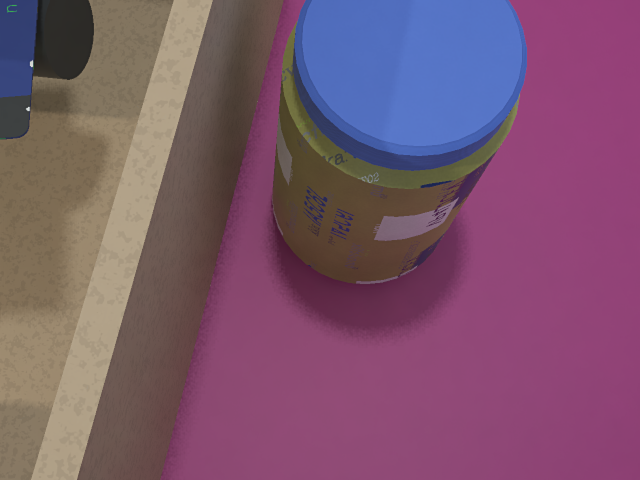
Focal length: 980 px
Input: Need depth of pixel <383, 328> from the camera. Answer in a sentence.
Output: The distance between the camera and pixel <383, 328> comes out to 0.386 meters.
Input: Please tell me the depth of the jar at <389, 126> as seen from the camera. Answer in a sentence.
Output: From where the picture was taken, the jar at <389, 126> is about 0.267 meters away.
Input: What's the distance to pixel <39, 166> from the camera position? Tell me briefly.
Output: Along the camera's viewing axis, pixel <39, 166> is 0.392 meters out.
Input: I'm wondering how far pixel <475, 40> is from the jar at <389, 126>. Answer in a sentence.
Output: distance from the jar at <389, 126> to pixel <475, 40> is roughly 0.037 meters
Input: i need the depth for pixel <486, 193>
Answer in a sentence.
Output: The estimated depth of pixel <486, 193> from the camera is 0.406 meters.
